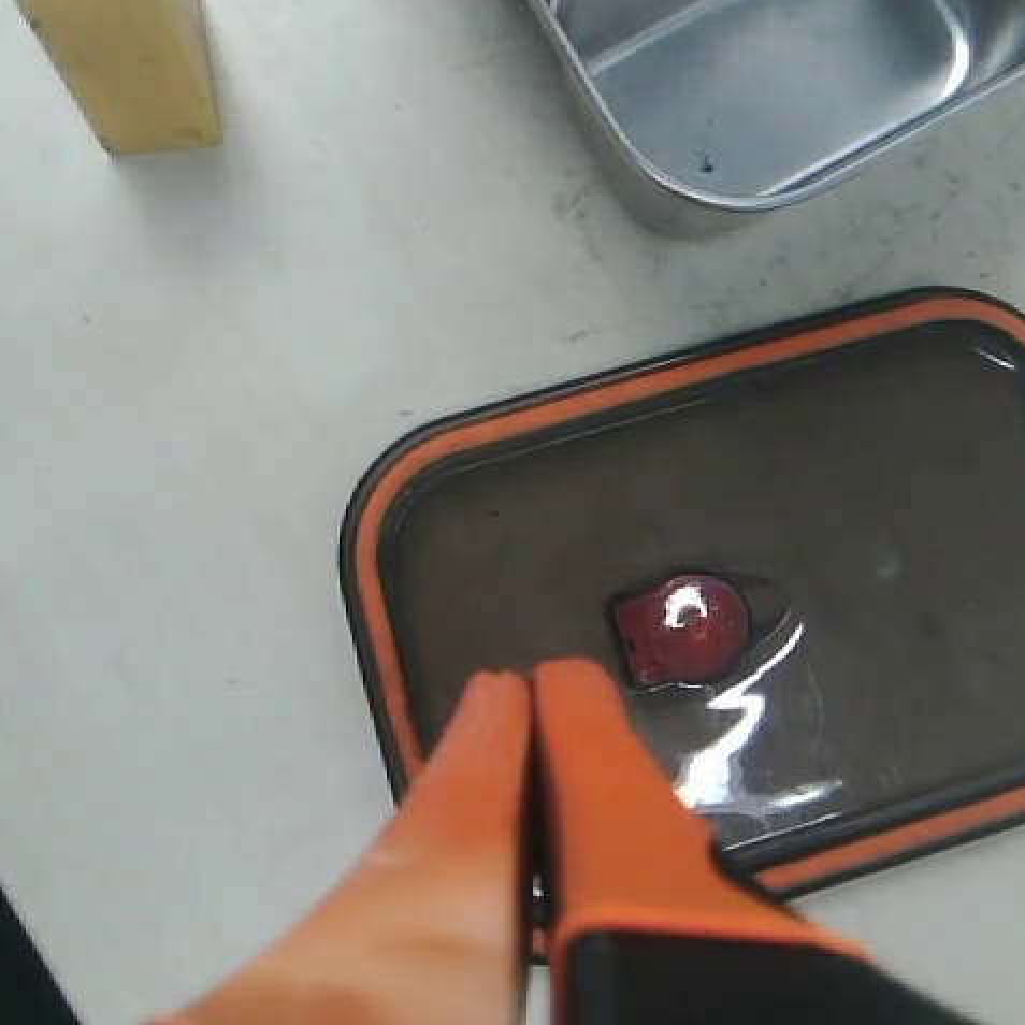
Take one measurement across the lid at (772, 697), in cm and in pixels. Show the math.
True size ~ 15.6 cm
Edges: (675, 353), (826, 887)
Size in pixels = sqrt((826 - 675)**2 + (887 - 353)**2) = 555 px
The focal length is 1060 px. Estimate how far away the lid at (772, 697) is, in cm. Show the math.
Distance from the camera = focal length * true size / size in pixels = 1060 * 15.6 / 555 = 29.8 cm
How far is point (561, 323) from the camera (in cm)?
31.8
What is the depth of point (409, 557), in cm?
30.4
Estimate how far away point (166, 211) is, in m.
0.32
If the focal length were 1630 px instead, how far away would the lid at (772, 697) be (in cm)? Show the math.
Distance from the camera = focal length * true size / size in pixels = 1630 * 15.6 / 555 = 45.8 cm
